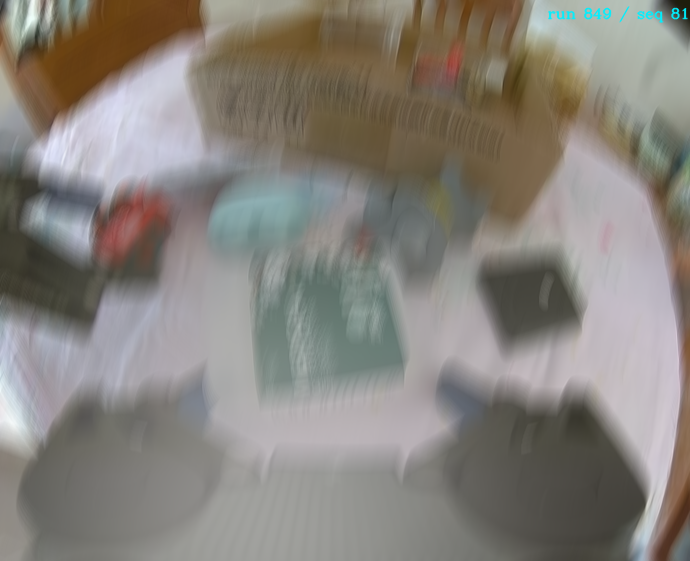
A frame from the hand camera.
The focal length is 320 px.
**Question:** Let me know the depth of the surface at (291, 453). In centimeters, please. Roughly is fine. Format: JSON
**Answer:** {"estimate_cm": 13}

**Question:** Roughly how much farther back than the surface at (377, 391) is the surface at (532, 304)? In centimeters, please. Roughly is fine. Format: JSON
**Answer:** {"estimate_cm": 4}

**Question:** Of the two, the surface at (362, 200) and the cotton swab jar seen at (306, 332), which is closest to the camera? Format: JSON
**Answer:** {"estimate": "cotton swab jar seen at (306, 332)"}

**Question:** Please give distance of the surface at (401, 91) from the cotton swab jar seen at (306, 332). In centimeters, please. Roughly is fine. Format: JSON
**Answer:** {"estimate_cm": 13}

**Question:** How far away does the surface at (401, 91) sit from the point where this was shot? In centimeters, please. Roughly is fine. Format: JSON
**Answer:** {"estimate_cm": 14}

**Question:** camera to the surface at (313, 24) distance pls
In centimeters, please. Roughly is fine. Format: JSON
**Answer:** {"estimate_cm": 27}

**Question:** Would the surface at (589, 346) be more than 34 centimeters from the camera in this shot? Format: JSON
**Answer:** {"estimate": false}

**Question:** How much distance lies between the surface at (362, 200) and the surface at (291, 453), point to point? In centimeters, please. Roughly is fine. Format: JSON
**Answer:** {"estimate_cm": 15}

